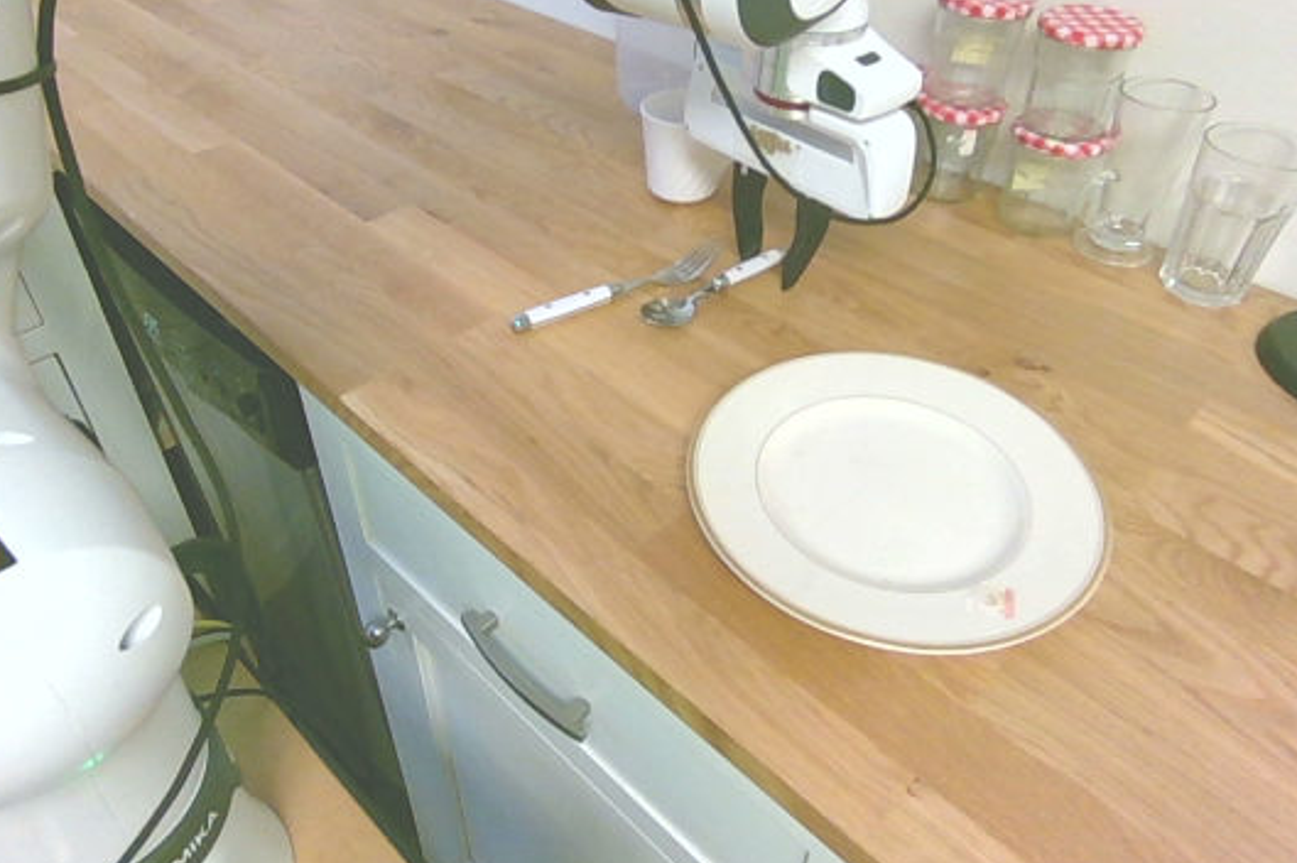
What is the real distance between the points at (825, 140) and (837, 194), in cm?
3.9
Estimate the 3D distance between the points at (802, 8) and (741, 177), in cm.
21.8
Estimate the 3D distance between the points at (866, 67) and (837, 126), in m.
0.042
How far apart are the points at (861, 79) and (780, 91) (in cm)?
5.8
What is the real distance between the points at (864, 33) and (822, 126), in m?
0.066
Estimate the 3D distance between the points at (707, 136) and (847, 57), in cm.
15.3
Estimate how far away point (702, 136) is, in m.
0.777
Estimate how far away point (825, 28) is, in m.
0.635
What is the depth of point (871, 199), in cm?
66.8
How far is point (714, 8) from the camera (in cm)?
55.9
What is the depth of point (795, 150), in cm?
70.7
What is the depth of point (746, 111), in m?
0.732
